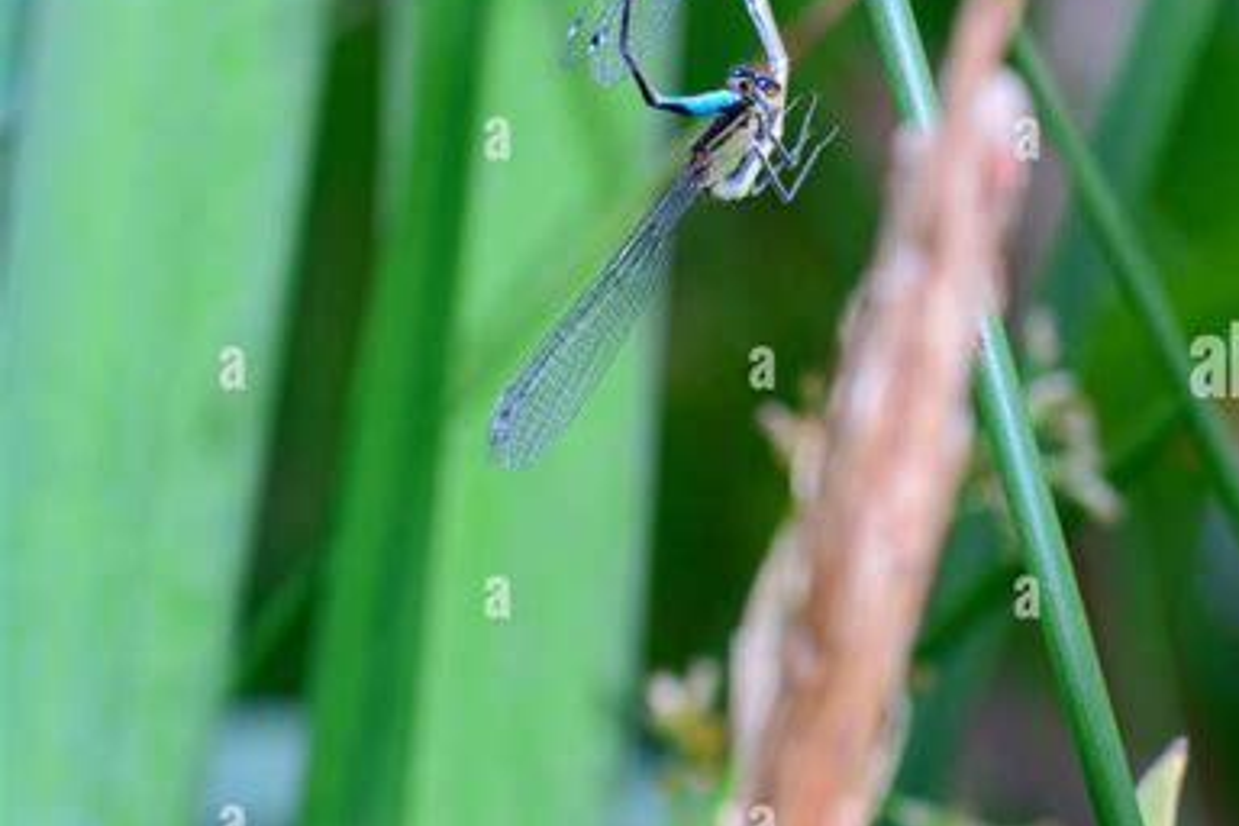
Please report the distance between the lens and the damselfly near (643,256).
23.2 centimetres.

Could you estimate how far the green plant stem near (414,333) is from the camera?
23.5 centimetres.

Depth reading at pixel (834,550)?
13.6 centimetres.

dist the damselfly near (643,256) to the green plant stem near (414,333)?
1.5 centimetres.

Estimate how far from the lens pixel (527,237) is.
26.2 centimetres.

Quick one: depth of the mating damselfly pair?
22.0 centimetres.

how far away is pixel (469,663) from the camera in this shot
25.2 centimetres.

